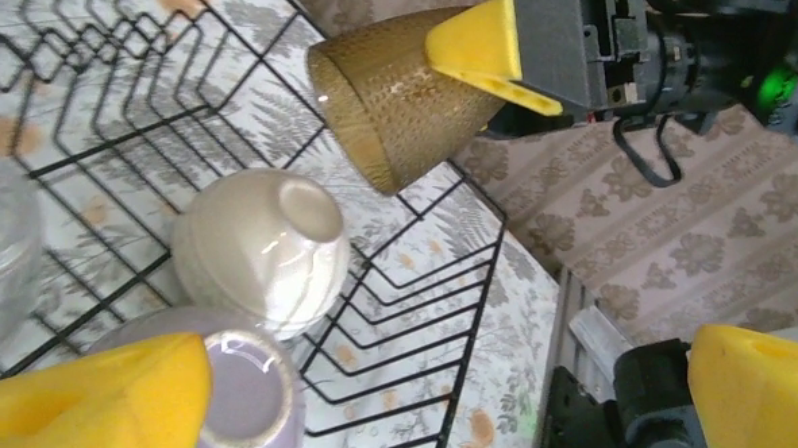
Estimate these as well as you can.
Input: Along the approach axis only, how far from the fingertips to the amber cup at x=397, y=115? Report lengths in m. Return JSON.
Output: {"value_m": 0.124}
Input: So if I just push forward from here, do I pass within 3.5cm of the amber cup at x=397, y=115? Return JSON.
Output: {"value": true}
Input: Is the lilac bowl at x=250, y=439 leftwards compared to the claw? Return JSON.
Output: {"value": true}
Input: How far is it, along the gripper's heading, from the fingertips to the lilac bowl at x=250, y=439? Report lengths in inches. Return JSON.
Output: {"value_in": 2.8}
